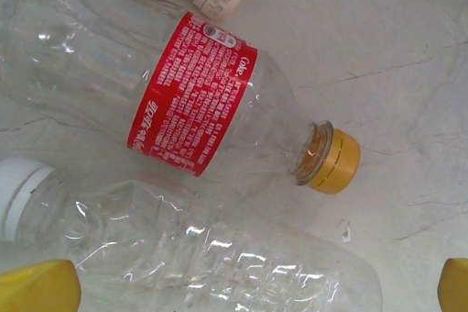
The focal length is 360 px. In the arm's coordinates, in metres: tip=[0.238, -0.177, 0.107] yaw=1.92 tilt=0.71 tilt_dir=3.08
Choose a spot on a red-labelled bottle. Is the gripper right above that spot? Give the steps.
Red-labelled bottle: at (192, 97)
Spot straight below the gripper: (222, 260)
Gap right in the image ≈ -0.015 m
Gap up in the image ≈ 0.056 m
Image right, in the arm's axes = (cos(yaw), sin(yaw)) = (cos(1.92), sin(1.92)) = (-0.342, 0.940)
Image up, in the arm's axes = (-sin(yaw), cos(yaw)) = (-0.940, -0.342)
Move = gap right × image right + gap up × image up = -0.015 × (-0.342, 0.940) + 0.056 × (-0.940, -0.342) = (-0.048, -0.033) m
Goal = tip + move = (0.238, -0.177) + (-0.048, -0.033) = (0.190, -0.210) m
Distance to move = √((-0.048)² + (-0.033)²) = 0.058 m
Lined up (within 0.02 m)? 0.058 ≥ 0.02, so no
